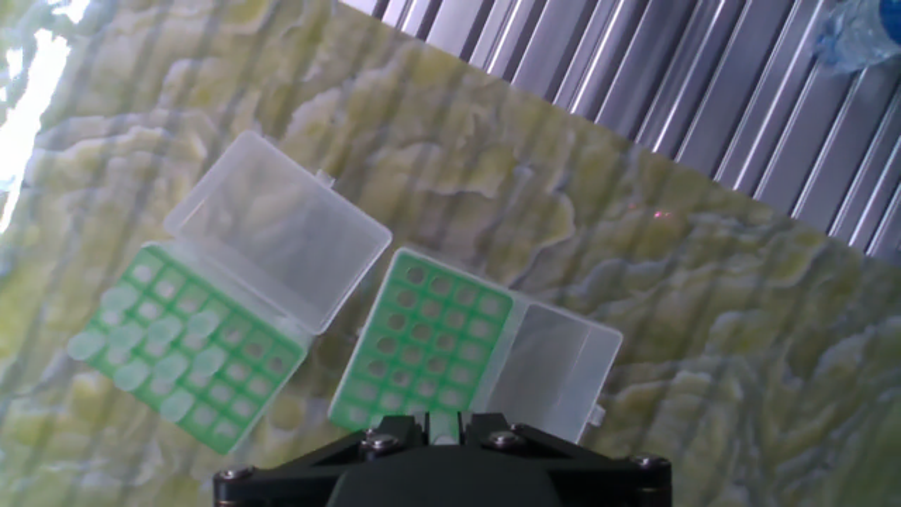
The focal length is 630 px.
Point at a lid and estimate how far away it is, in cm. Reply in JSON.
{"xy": [283, 234], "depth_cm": 53.7}
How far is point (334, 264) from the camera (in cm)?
54.2
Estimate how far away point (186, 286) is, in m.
0.406
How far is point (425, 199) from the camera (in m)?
0.543
